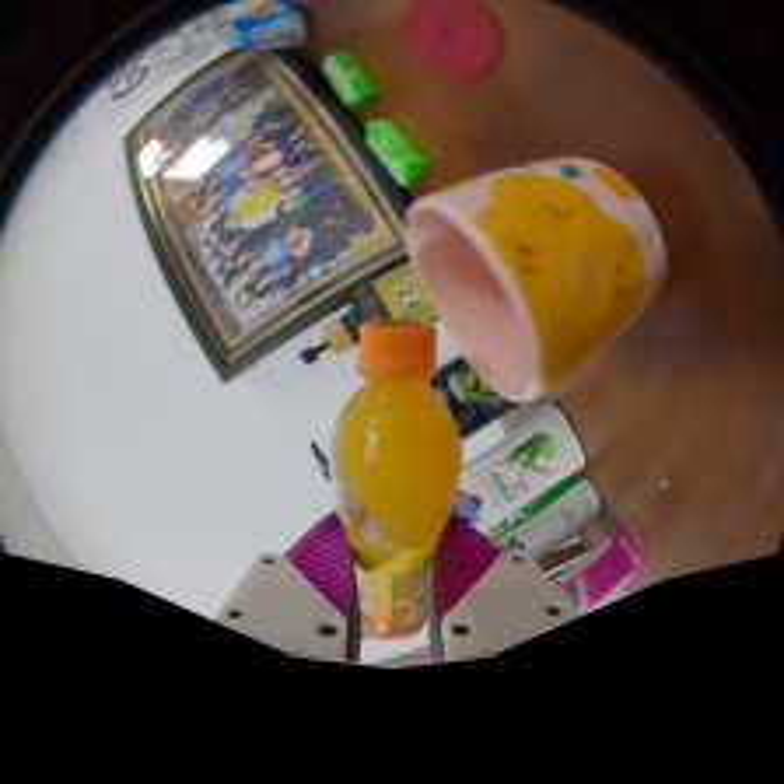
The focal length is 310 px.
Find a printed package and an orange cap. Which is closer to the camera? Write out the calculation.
Printed package: at (533, 463), depth ~ 27.3 cm
Orange cap: at (400, 348), depth ~ 8.8 cm
Depths: 8.8 < 27.3
Answer: orange cap
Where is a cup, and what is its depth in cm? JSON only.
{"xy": [544, 274], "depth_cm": 7.5}
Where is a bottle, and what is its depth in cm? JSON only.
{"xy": [393, 474], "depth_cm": 8.8}
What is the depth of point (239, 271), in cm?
36.6
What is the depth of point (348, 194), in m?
0.333
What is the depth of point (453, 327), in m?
0.160
